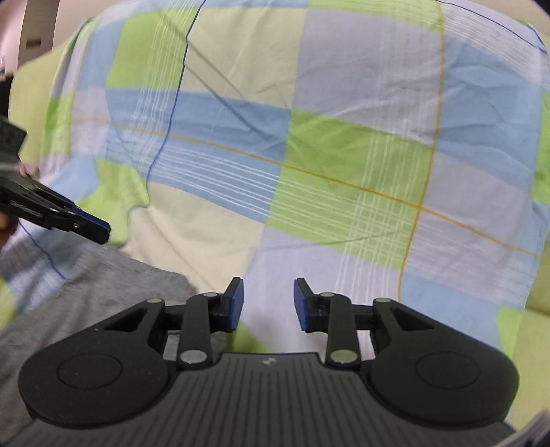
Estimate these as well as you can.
1. How far is the grey garment at (103, 285) from me, looking through this camera (cm)? Return JSON.
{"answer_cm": 20.3}
2. Which of the spot at (69, 112) and the spot at (455, 220) is at the front, depth-wise? Return JSON.
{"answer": "spot at (455, 220)"}
3. Please report the distance between the lens and the spot at (423, 208). Measure in cm. Return JSON.
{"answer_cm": 25.4}
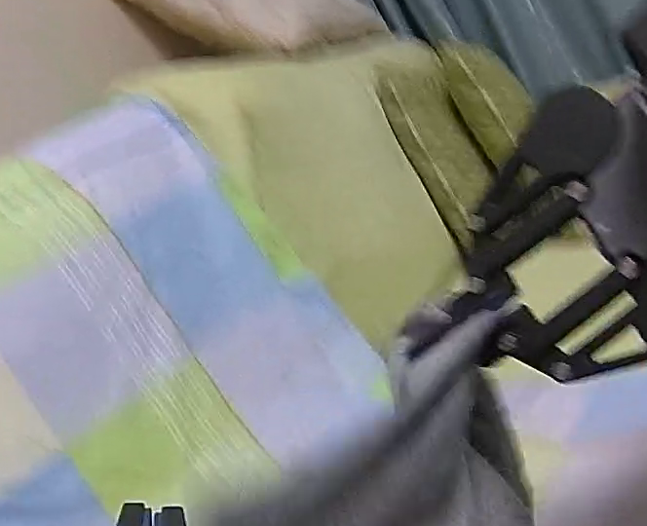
4. How far is the spot at (81, 66) from me, looking through this camera (cm)? Return JSON.
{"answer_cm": 113.6}
5. Which of the spot at (236, 275) and the spot at (415, 85) is at the front, depth-wise? Return JSON.
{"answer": "spot at (236, 275)"}
6. Please report the distance between the lens and the spot at (415, 116). Measure in cm. Return JSON.
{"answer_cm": 117.4}
